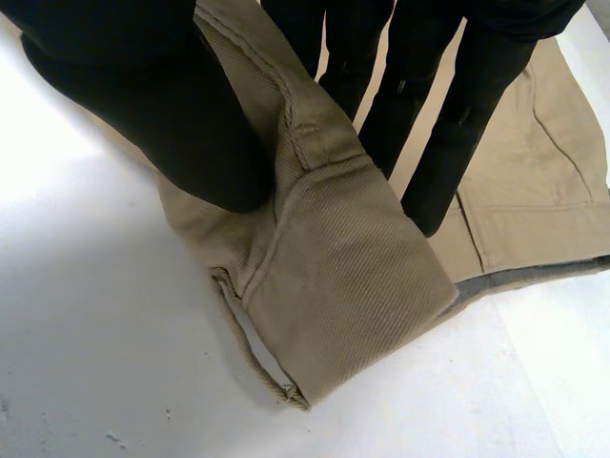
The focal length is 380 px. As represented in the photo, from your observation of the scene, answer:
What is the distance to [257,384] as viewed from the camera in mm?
143

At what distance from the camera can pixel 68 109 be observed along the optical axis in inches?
5.90

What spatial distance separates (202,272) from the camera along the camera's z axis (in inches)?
5.79

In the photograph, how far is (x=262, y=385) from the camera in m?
0.144

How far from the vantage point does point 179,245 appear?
0.485 feet

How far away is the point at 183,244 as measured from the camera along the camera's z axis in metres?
0.148
